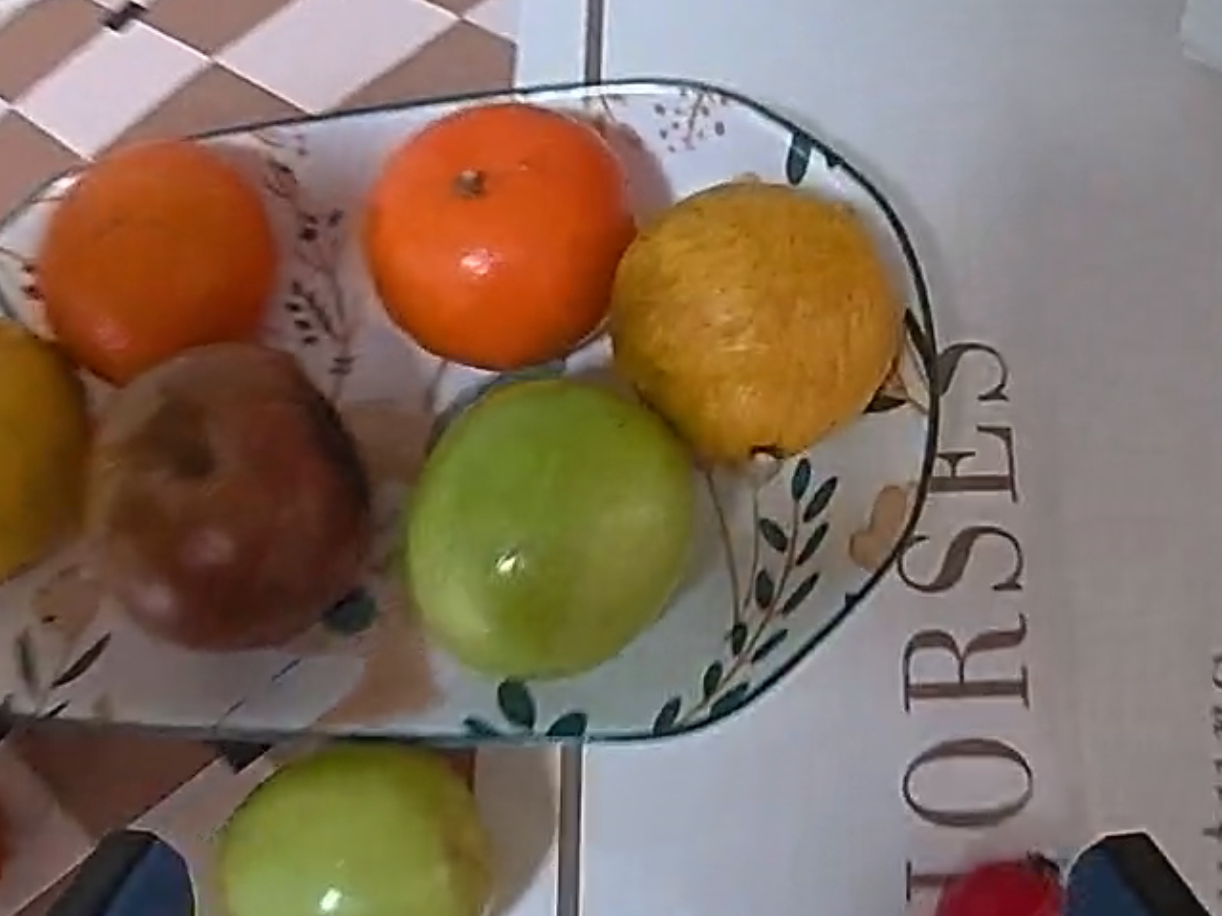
To reach the patterned plate @ (796, 538) from the image centre, should the gripper move towards or away from the image's right edge?
Towards.

On which side should I place a label so it sits over the patterned plate @ (796, 538), right or left?
Right.

